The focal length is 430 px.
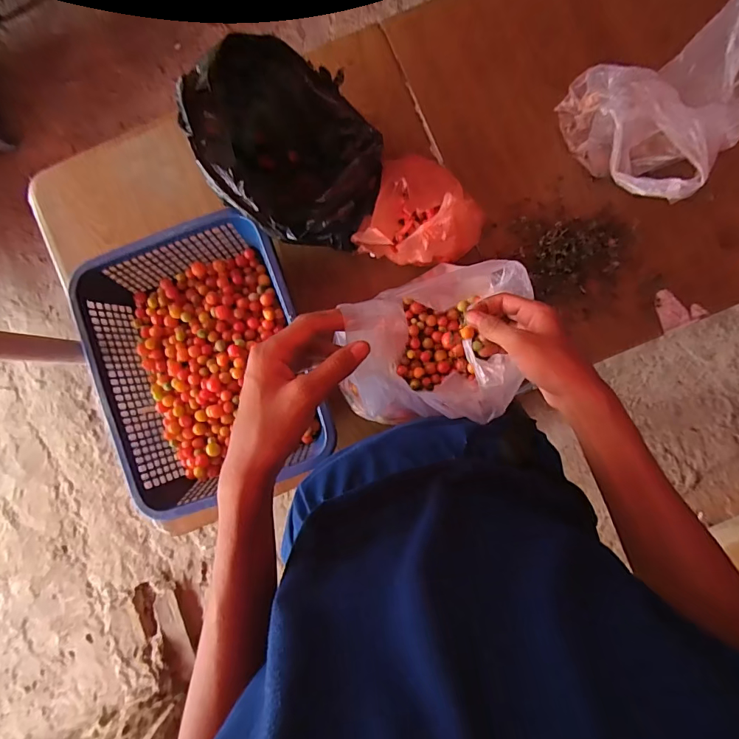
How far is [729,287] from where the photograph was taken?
616 mm

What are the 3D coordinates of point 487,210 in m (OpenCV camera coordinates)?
(0.177, -0.239, 0.649)

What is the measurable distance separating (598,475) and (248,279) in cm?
51.2

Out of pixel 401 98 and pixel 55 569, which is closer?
pixel 401 98

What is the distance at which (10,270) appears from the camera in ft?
4.796

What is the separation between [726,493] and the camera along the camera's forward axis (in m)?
1.322

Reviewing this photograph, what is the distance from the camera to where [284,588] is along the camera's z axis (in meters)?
0.281

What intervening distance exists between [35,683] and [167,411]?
1421 millimetres

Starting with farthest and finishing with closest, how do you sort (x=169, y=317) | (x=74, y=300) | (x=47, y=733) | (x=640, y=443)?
(x=47, y=733) > (x=169, y=317) > (x=74, y=300) > (x=640, y=443)

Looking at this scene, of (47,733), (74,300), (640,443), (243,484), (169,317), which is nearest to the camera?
(243,484)

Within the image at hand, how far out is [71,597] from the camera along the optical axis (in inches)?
53.88

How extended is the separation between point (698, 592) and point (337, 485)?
0.291m

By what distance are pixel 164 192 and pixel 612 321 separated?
719mm

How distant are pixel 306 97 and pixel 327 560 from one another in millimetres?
589

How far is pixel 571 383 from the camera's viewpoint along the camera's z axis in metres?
0.366

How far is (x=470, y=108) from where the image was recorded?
25.59 inches

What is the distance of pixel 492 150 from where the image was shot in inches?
25.59

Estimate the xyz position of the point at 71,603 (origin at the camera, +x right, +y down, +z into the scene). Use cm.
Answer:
(-94.1, 73.8, 136.1)

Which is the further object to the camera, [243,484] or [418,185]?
[418,185]

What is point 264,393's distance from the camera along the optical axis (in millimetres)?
295

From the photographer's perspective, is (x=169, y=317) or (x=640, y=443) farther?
(x=169, y=317)

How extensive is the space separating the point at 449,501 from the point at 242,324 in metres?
0.419

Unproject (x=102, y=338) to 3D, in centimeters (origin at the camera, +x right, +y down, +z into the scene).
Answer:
(-36.8, -4.3, 59.4)
